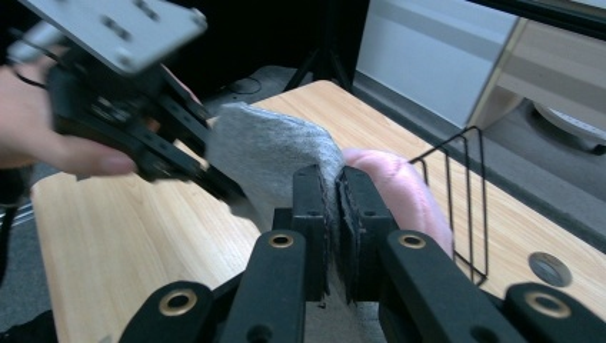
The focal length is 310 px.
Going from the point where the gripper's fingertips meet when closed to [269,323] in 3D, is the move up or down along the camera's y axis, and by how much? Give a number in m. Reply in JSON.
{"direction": "down", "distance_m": 0.017}

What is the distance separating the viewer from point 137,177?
0.491 meters

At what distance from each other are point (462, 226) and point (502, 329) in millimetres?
446

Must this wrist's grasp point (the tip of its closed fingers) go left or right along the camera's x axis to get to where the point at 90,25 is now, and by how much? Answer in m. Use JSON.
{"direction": "left", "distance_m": 0.100}

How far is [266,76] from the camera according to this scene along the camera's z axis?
1.860m

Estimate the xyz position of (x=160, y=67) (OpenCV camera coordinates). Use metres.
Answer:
(-0.091, -0.066, 0.198)

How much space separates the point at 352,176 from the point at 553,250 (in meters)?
0.469

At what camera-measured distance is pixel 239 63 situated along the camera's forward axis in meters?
1.622

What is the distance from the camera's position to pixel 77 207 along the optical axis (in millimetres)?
445

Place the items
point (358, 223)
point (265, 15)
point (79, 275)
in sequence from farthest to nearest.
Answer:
point (265, 15) > point (79, 275) > point (358, 223)

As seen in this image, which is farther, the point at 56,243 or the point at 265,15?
the point at 265,15

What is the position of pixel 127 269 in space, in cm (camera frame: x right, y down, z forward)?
(-21.6, 12.1, 38.1)

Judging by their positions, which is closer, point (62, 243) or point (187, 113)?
point (187, 113)

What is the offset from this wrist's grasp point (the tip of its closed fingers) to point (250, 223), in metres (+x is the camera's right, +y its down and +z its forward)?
(-0.081, 0.067, 0.322)

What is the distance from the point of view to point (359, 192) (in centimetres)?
8.9

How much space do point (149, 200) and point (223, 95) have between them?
53.15 inches

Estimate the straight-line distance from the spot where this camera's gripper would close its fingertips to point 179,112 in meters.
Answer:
0.139

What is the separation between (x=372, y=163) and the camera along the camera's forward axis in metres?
0.239

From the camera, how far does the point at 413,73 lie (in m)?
1.586

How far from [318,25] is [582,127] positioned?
1362mm

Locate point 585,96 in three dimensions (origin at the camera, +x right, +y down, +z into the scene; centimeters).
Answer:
(100.8, -26.7, 110.0)

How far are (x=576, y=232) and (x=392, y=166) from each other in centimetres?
135.5

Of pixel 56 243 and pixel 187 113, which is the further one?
pixel 56 243

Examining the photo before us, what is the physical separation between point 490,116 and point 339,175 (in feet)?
5.725

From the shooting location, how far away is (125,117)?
178 millimetres

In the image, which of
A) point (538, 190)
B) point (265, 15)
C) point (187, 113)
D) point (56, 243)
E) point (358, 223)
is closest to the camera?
point (358, 223)

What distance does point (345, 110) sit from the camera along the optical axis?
645 millimetres
